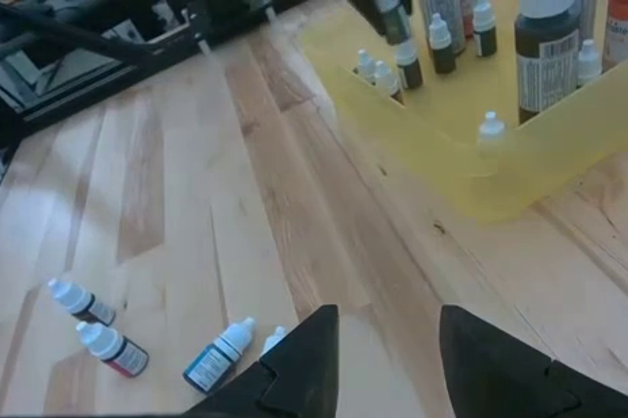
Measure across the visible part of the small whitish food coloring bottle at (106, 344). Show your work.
Actual span ~ 4.7 cm
Opposite edges: (77, 324), (143, 369)
Span in pixels = sqrt((143 - 77)**2 + (369 - 324)**2) = 80 px
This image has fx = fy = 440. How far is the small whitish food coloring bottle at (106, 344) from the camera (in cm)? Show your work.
Distance from the camera = focal length * actual span / span in pixels = 440 * 4.7 / 80 = 25.9 cm
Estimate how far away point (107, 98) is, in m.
0.65
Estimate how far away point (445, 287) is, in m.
0.24
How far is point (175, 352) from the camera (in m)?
0.28
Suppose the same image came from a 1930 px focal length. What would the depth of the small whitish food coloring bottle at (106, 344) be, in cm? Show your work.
Distance from the camera = focal length * actual span / span in pixels = 1930 * 4.7 / 80 = 113.4 cm
